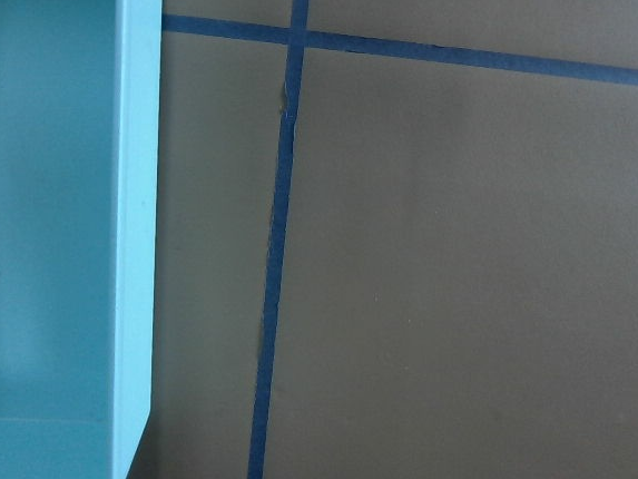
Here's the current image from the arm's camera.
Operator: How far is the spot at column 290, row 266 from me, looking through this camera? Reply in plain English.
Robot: Looks like 33.9 centimetres.
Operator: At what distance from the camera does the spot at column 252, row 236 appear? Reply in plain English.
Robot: Estimated at 33.5 centimetres.
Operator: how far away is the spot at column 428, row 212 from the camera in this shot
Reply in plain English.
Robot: It's about 34.2 centimetres away.
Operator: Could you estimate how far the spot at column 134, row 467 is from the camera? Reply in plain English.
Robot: The spot at column 134, row 467 sits about 34.5 centimetres away.
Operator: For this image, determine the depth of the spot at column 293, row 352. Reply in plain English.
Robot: The camera is 34.6 centimetres from the spot at column 293, row 352.
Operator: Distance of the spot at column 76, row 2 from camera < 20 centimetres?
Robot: no
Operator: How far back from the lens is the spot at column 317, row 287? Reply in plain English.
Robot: Roughly 34.2 centimetres.
